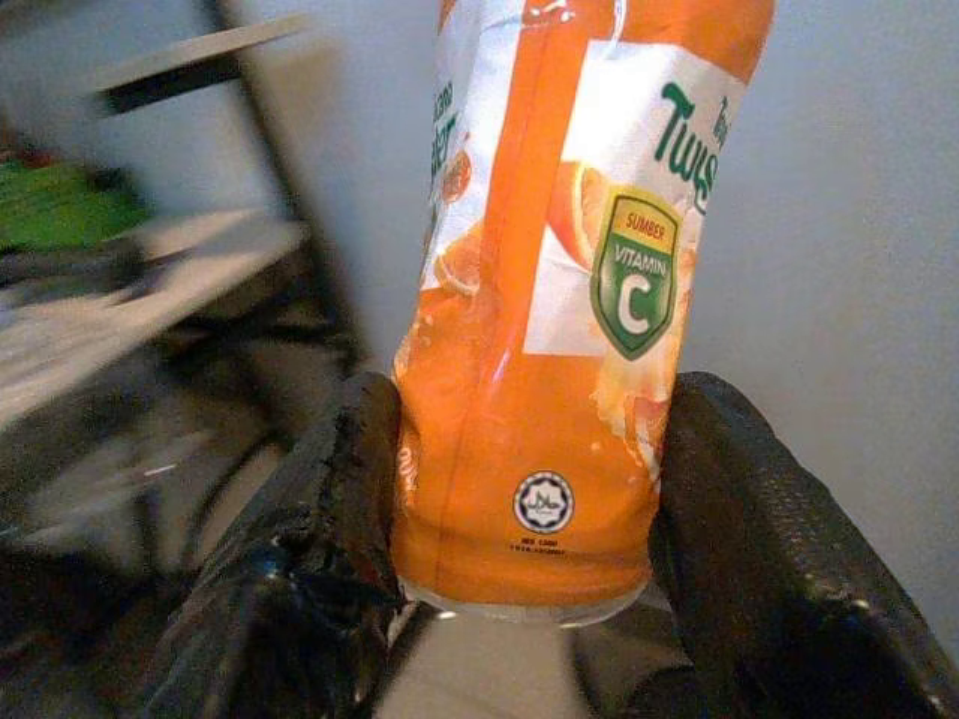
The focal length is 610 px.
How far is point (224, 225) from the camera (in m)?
0.76
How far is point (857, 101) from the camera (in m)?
0.41
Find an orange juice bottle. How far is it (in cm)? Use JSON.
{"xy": [585, 113], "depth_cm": 7.4}
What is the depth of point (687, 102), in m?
0.08
